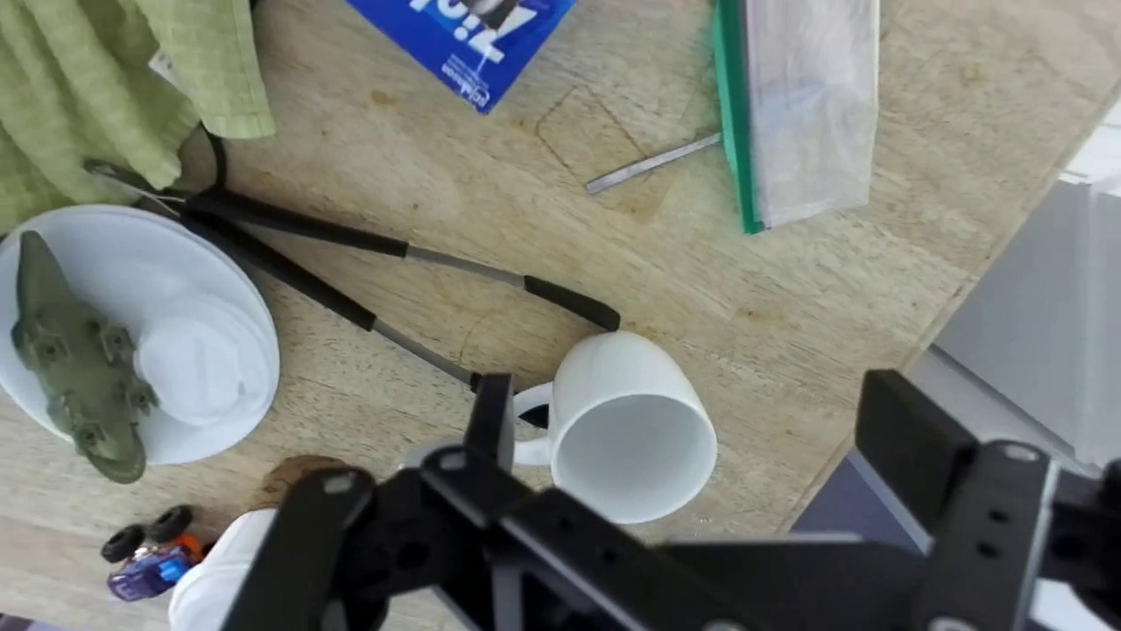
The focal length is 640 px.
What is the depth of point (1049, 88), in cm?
39.7
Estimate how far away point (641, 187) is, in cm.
40.5
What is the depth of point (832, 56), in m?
0.371
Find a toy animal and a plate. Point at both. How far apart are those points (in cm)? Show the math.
Toy animal: at (82, 350), depth ~ 38.4 cm
Plate: at (198, 258), depth ~ 38.3 cm
Difference in the image plane ~ 8.9 cm
Depth difference = 38.4 - 38.3 = 0.1 cm
Total distance = sqrt(difference in the image plane**2 + depth difference**2) = sqrt(8.9**2 + 0.1**2) = 8.9 cm
